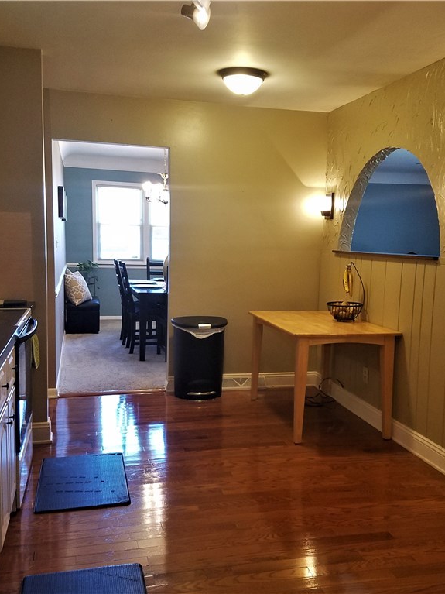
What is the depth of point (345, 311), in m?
4.489
